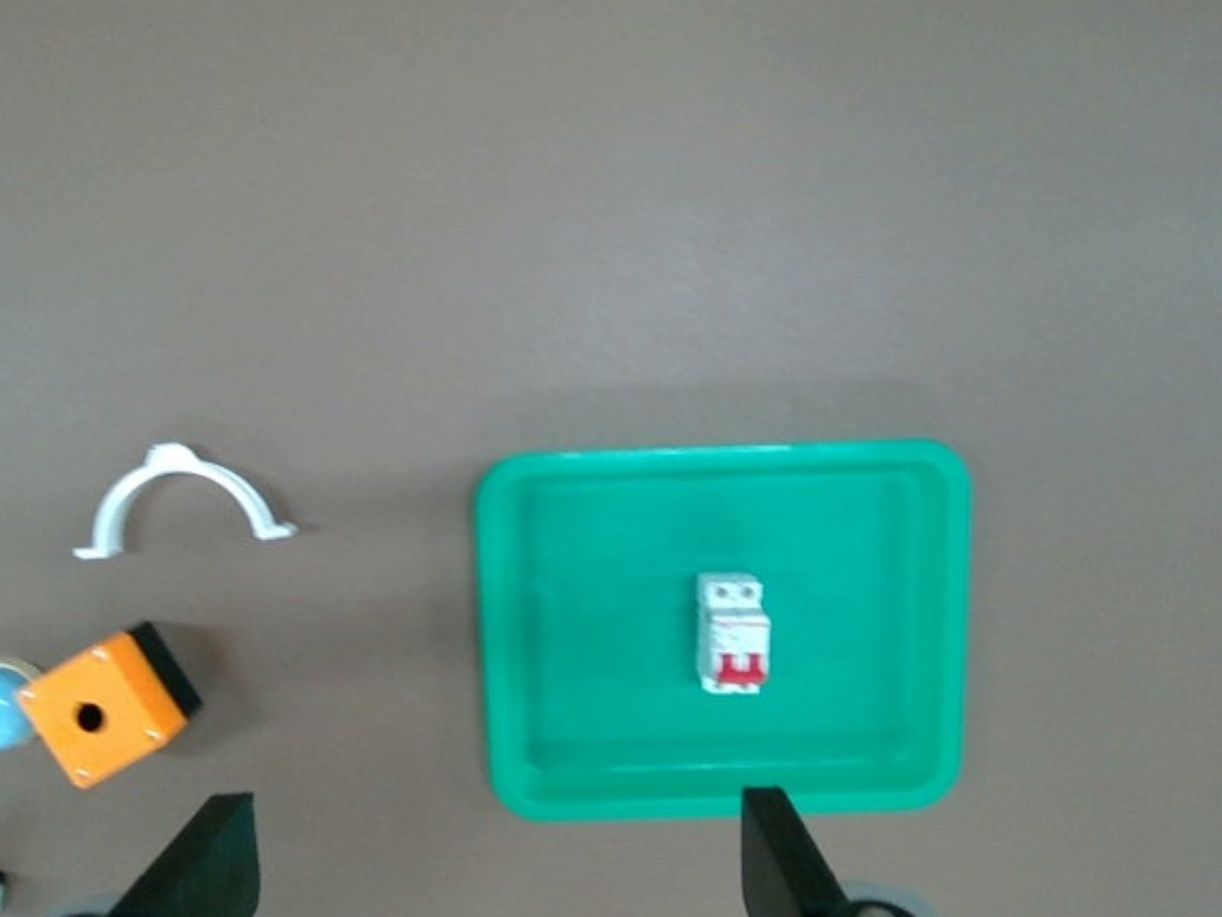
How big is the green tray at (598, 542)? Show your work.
True span ~ 33.2 cm
Edges: (483, 637), (965, 624)
Span in the image = sqrt((965 - 483)**2 + (637 - 624)**2) = 482 px
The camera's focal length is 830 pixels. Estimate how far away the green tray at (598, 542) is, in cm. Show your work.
Depth = focal length * true span / span in the image = 830 * 33.2 / 482 = 57.2 cm
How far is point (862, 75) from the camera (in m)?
0.538
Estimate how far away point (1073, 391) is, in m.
0.566
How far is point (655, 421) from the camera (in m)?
0.574
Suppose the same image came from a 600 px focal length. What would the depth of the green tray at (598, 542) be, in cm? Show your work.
Depth = focal length * true span / span in the image = 600 * 33.2 / 482 = 41.3 cm
